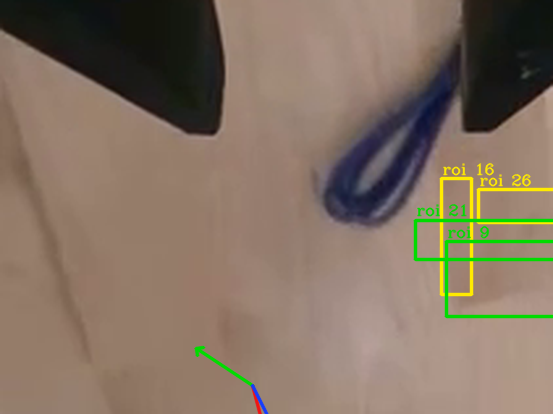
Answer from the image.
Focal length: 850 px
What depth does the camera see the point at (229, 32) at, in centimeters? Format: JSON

{"value_cm": 29.3}

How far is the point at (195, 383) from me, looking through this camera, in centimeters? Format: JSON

{"value_cm": 33.1}

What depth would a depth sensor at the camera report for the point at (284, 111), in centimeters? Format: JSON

{"value_cm": 30.4}

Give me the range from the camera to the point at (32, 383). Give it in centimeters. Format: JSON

{"value_cm": 32.0}

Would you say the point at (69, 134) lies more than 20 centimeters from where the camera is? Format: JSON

{"value": true}

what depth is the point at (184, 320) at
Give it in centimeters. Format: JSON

{"value_cm": 32.2}

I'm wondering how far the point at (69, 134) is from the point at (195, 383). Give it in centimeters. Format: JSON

{"value_cm": 10.5}

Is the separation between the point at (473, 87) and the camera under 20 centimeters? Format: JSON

{"value": true}

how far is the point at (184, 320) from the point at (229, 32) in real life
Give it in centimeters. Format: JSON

{"value_cm": 10.6}

